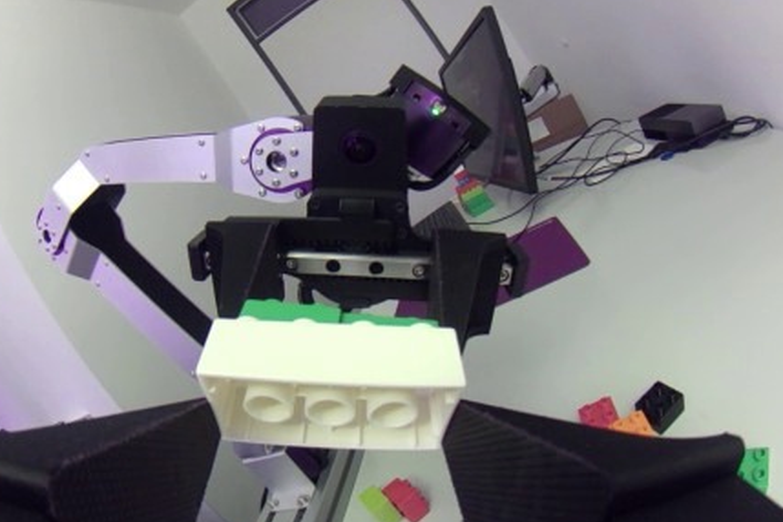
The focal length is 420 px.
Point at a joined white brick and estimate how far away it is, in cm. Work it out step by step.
Location: (331, 378)
Endpoints: (197, 381), (462, 389)
Apparent size = √((462 - 197)² + (389 - 381)²) = 265 px
Physical size ≈ 6.5 cm
Depth = focal length × physical size / apparent size = 420 × 6.5 / 265 = 10.3 cm
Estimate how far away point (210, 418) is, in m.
0.102
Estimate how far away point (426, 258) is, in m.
0.186
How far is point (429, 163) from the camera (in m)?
0.239
